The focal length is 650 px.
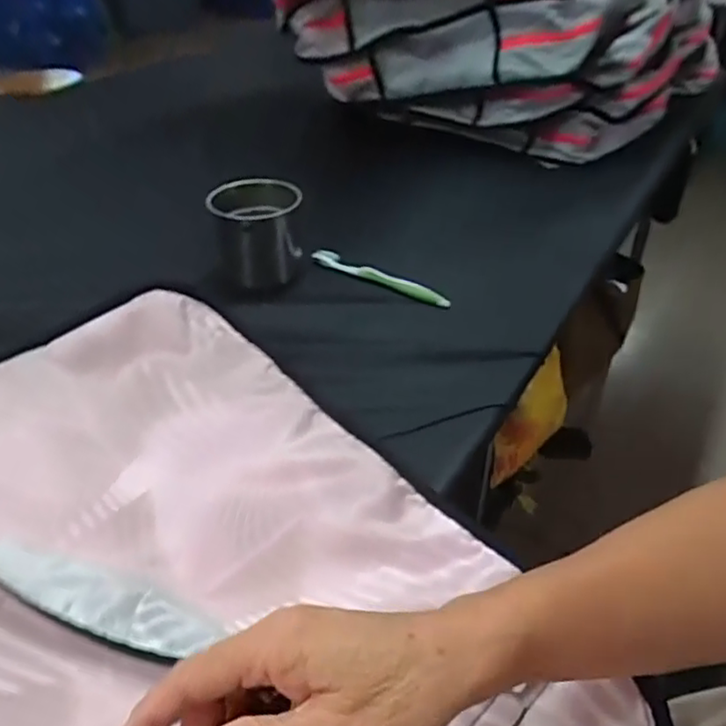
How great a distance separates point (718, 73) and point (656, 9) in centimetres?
48.0

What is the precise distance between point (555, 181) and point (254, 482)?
2.865 ft

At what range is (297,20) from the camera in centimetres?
114.1

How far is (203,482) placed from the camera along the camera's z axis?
18.09 inches

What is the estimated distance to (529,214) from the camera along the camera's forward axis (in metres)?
1.147

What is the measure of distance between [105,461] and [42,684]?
160 millimetres

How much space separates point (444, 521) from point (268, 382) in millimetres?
174

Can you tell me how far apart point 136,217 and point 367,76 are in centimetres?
60.8

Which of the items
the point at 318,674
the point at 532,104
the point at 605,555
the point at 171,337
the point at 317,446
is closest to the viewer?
the point at 318,674

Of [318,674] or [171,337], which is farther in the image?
[171,337]

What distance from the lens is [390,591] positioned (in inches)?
16.08

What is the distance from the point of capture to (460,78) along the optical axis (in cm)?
113.8

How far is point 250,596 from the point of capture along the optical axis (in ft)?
1.304

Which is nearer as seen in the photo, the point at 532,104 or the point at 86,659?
the point at 86,659

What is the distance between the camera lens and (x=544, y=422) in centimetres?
95.8

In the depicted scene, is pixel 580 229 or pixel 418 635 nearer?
pixel 418 635

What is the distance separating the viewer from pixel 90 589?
38.6 cm

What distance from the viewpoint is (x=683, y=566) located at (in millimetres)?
321

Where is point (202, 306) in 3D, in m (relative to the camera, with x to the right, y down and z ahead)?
(-0.140, -0.050, 0.569)

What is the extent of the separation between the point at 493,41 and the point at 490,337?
1.722 ft

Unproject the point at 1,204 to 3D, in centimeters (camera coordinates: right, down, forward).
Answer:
(-52.6, -23.1, 94.7)

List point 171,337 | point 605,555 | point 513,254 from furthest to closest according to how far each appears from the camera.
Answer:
point 513,254
point 171,337
point 605,555

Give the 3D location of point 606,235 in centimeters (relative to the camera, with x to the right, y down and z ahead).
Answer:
(45.2, -23.6, 120.8)
